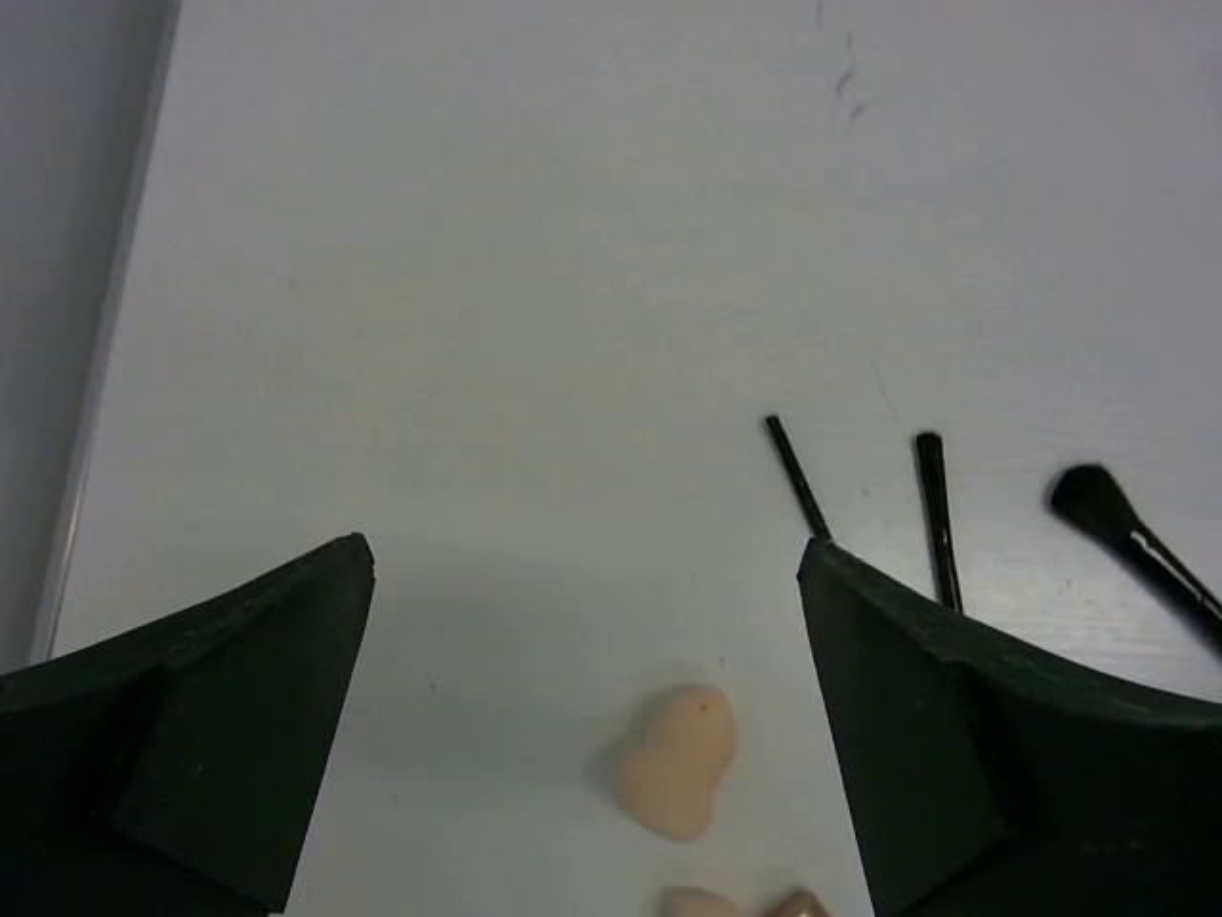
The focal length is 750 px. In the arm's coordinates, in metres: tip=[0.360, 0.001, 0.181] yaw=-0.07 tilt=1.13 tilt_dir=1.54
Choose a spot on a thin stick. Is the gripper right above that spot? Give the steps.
Thin stick: at (795, 476)
Where the gripper would land: (640, 605)
Offset right in the image ≈ 0.067 m
Offset up in the image ≈ 0.053 m
Image right, in the arm's axes = (cos(yaw), sin(yaw)) = (cos(-0.07), sin(-0.07)) = (0.998, -0.070)
Image up, in the arm's axes = (-sin(yaw), cos(yaw)) = (0.070, 0.998)
Move = offset right × image right + offset up × image up = 0.067 × (0.998, -0.070) + 0.053 × (0.070, 0.998) = (0.071, 0.048) m
Target = tip + move = (0.360, 0.001) + (0.071, 0.048) = (0.431, 0.049) m
Distance to move = √(0.071² + 0.048²) = 0.086 m
Lined up (within 0.02 m)? 0.086 ≥ 0.02, so no
